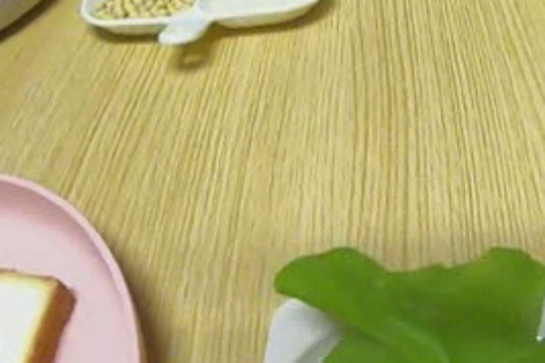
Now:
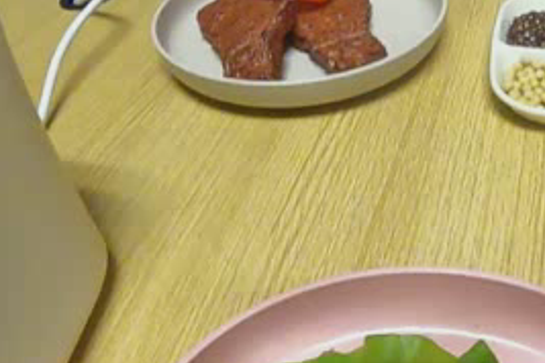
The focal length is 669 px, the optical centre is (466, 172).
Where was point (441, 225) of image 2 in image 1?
[7, 143]
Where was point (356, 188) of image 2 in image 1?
out of view
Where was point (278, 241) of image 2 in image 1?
out of view
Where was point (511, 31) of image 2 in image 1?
out of view
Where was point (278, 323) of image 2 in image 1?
out of view
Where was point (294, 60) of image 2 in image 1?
out of view
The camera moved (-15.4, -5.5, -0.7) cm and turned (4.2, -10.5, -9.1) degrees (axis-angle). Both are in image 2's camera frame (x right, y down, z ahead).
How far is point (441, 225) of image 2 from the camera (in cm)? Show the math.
Same point in image 1: (7, 143)
Lens distortion: too large to triangulate
Depth ≈ 31.7 cm
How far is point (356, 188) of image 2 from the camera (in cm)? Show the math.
Same point in image 1: out of view, so can't triangulate
Depth ≈ 33.5 cm
